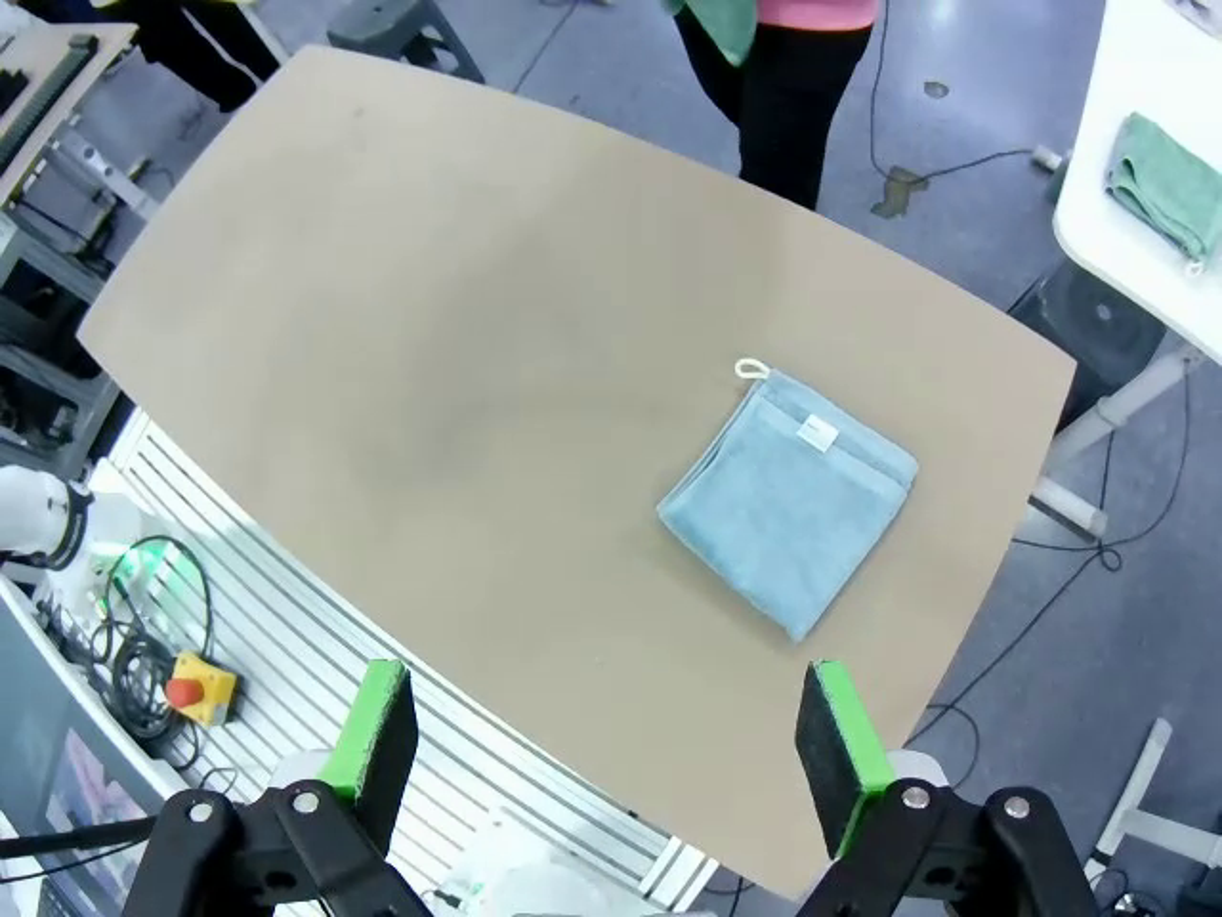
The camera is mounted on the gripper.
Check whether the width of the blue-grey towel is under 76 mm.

No.

